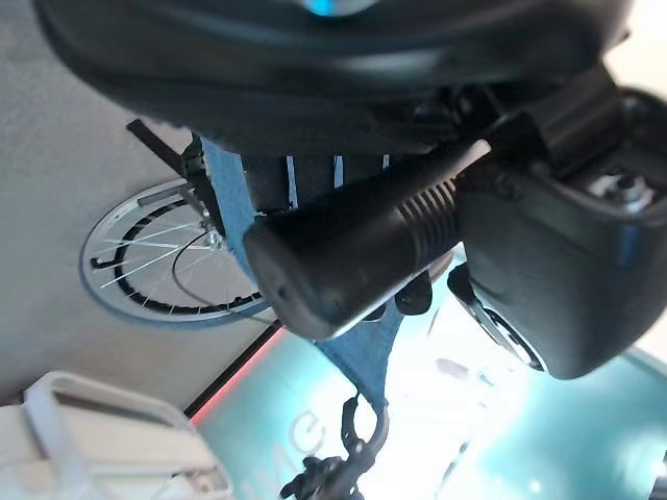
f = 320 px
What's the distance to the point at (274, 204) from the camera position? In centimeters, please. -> 12.1
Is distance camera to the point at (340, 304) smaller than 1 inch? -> no
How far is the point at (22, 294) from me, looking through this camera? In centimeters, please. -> 69.5
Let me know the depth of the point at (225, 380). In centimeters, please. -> 145.9
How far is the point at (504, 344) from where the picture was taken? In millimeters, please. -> 90
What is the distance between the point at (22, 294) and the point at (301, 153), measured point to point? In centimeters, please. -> 95.4
